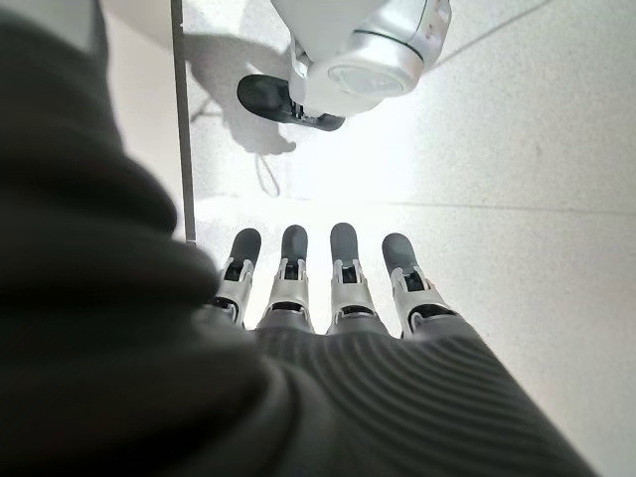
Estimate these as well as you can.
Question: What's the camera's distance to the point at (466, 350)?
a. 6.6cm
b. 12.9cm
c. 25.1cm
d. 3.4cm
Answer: a

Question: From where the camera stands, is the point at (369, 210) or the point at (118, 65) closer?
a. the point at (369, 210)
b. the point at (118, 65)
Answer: b

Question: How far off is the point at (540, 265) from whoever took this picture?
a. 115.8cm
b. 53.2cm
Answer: b

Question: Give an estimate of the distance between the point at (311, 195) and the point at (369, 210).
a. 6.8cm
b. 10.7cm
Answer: b

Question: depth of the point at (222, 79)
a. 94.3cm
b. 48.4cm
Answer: b

